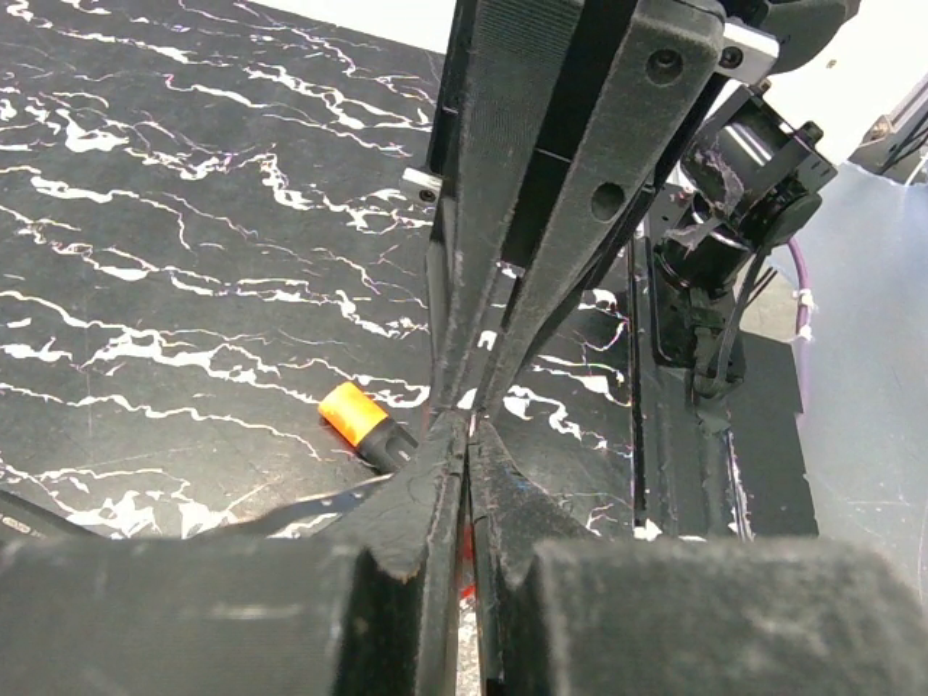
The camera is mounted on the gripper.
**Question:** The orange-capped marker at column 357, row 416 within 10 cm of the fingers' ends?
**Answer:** No.

